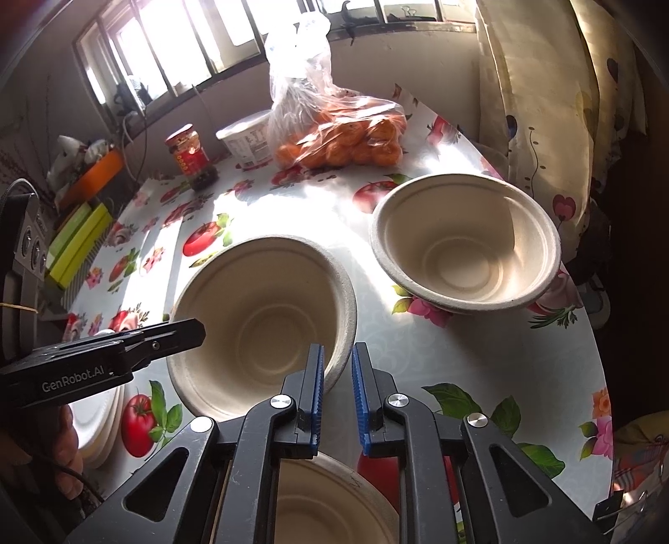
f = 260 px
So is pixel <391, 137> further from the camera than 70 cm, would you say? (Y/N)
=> N
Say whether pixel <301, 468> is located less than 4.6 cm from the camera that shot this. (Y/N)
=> N
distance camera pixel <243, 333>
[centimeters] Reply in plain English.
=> The distance from the camera to pixel <243, 333> comes out to 19.1 cm.
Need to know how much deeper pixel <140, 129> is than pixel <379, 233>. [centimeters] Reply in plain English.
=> Depth-wise, pixel <140, 129> exceeds pixel <379, 233> by 34.1 cm.
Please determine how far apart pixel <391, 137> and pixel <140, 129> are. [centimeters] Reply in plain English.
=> The real-world distance between pixel <391, 137> and pixel <140, 129> is approximately 74.8 cm.
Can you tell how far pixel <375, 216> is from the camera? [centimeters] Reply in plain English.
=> Measured from the camera, pixel <375, 216> is 17.2 cm away.
